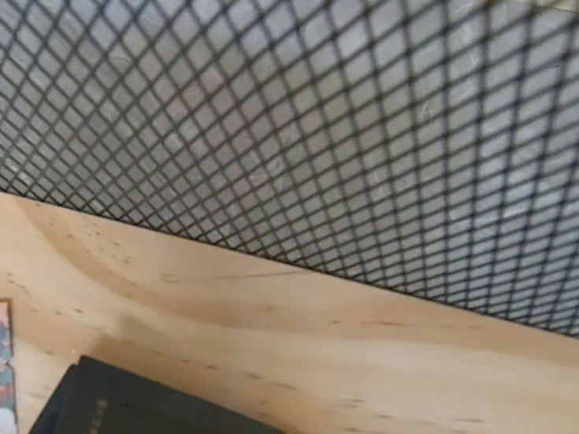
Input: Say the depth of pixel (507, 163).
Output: ~88 mm
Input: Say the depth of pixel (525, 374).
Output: ~120 mm
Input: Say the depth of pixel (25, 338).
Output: ~94 mm
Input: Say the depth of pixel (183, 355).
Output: ~102 mm
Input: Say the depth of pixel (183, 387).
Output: ~100 mm
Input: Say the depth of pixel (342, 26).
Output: ~71 mm
